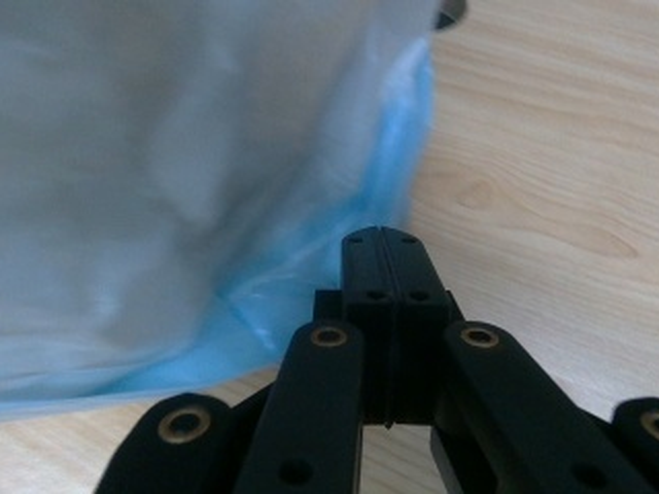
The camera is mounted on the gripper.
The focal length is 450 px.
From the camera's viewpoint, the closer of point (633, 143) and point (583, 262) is point (583, 262).
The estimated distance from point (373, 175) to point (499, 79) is 8.0 cm.
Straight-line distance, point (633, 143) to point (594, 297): 7.5 cm.
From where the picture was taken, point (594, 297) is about 14.8 cm away.
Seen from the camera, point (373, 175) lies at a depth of 17.3 cm.
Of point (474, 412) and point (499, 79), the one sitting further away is point (499, 79).
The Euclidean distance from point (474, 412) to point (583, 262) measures 11.8 cm.
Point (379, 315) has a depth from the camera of 7.8 cm.
